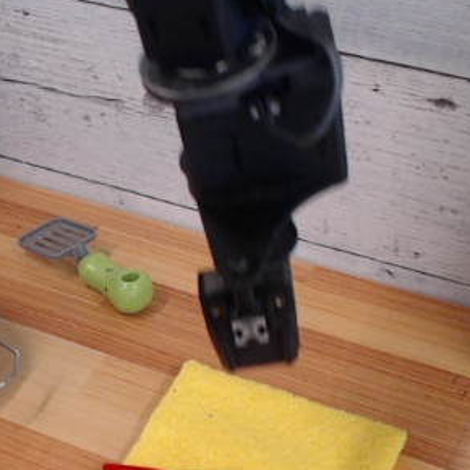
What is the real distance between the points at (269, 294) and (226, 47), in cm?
7.6
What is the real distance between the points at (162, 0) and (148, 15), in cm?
0.7
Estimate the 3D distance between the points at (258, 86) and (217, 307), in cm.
6.8
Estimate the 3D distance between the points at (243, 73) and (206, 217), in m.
0.049
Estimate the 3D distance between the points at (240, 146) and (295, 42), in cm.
3.3
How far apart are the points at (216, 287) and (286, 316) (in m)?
0.025
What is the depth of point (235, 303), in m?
0.305
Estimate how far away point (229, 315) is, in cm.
31.1
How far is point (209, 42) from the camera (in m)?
0.267
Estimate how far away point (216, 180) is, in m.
0.303
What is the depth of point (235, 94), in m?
0.274
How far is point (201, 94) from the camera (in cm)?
27.3
